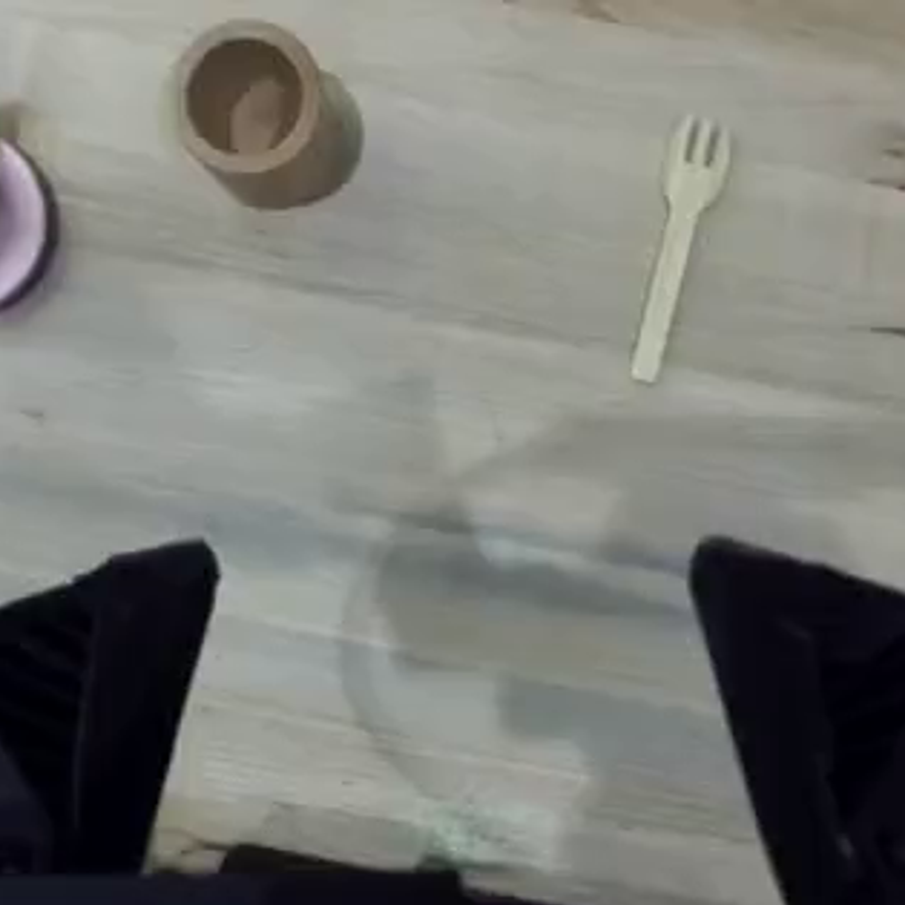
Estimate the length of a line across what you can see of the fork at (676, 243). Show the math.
True size ≈ 11.4 cm
Endpoints: (642, 383), (708, 118)
Apparent size = √((708 − 642)² + (383 − 118)²) = 273 px
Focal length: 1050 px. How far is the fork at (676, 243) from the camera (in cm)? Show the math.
Distance = focal length × true size / apparent size = 1050 × 11.4 / 273 = 43.8 cm
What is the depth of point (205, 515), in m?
0.46
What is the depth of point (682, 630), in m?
0.46
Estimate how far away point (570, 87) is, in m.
0.45
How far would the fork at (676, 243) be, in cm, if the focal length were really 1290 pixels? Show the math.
Distance = focal length × true size / apparent size = 1290 × 11.4 / 273 = 53.9 cm
